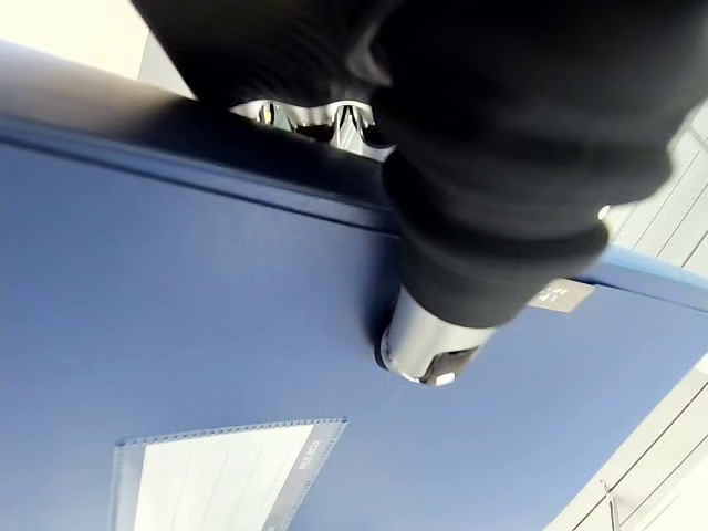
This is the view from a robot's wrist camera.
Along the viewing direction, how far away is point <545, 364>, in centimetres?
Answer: 11.7 centimetres
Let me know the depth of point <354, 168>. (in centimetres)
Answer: 8.4 centimetres
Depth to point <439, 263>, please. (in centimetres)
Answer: 6.4 centimetres
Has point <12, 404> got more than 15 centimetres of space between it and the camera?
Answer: no
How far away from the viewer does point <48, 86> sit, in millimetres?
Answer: 62 millimetres
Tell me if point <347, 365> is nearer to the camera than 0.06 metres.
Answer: no
